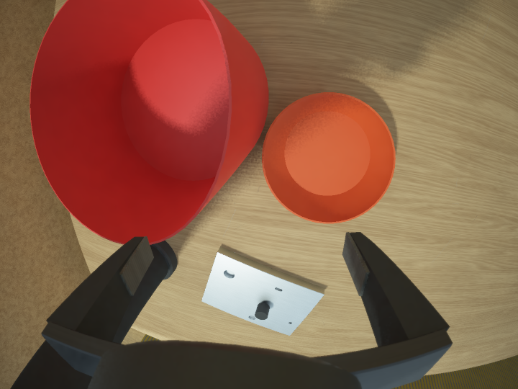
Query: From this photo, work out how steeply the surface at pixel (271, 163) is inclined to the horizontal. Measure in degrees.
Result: 62
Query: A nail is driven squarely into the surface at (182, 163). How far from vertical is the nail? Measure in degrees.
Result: 0
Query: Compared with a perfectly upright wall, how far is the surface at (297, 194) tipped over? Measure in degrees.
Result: 33
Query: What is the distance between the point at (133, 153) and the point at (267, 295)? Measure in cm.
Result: 28.8
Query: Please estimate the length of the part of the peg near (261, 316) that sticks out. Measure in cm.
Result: 2.0
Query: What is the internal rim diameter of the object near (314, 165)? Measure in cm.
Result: 13.6
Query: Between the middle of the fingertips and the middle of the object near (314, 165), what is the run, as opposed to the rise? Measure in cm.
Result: 4.6
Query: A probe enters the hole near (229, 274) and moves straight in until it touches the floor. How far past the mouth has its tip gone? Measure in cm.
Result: 0.7
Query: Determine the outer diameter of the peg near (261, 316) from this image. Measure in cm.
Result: 2.1
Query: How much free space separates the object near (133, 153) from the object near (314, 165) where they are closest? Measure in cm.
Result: 0.8
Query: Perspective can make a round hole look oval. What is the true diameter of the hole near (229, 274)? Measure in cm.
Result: 1.7
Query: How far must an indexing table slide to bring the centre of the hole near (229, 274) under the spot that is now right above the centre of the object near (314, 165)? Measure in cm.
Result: 22.1
